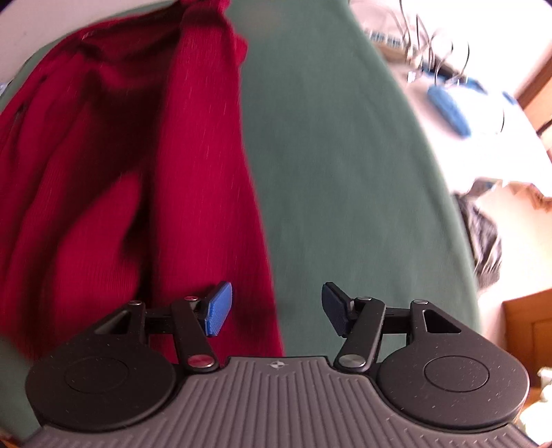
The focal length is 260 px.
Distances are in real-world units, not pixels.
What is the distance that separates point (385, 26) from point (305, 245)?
0.628 metres

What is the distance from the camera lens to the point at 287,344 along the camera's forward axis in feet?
0.564

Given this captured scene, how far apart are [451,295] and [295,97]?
10.05 inches

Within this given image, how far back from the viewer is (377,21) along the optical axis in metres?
0.444

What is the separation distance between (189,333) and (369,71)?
36.2 centimetres

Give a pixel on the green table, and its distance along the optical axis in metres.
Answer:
(345, 155), 0.232 metres

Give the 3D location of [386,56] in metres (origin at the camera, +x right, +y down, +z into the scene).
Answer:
(0.234, -0.380, 0.437)

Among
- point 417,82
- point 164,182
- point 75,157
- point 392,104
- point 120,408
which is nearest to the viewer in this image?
point 120,408

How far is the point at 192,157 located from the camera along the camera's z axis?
160 mm

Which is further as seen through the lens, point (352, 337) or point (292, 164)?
point (292, 164)

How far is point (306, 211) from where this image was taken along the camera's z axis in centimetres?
20.8

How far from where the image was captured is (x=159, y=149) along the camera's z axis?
6.00 inches

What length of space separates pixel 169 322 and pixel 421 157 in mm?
276

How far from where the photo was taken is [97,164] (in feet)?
0.631

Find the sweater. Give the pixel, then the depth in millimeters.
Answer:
(114, 165), 192 millimeters

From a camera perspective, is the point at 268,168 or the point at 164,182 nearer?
the point at 164,182

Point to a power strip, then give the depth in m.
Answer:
(414, 45), 0.480 m

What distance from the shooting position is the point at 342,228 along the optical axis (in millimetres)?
207

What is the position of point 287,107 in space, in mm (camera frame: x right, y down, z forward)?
(8, -127, 246)

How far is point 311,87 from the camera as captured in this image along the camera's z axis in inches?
10.33
